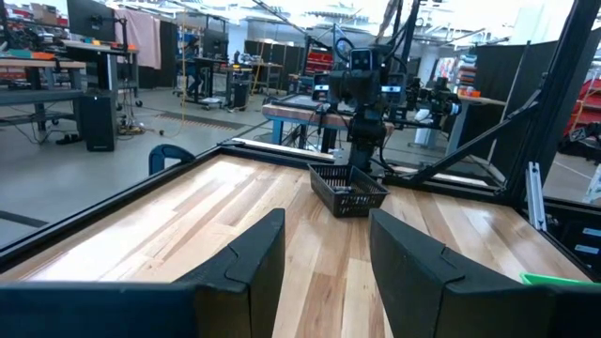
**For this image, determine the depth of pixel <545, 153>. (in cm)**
64.8 centimetres

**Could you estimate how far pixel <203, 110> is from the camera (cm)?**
563.1 centimetres

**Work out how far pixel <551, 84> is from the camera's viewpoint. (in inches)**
24.1 inches

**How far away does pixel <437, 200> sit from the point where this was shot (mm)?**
686 millimetres

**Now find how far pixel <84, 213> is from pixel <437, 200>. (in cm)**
66.7 centimetres

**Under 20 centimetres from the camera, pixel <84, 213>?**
no

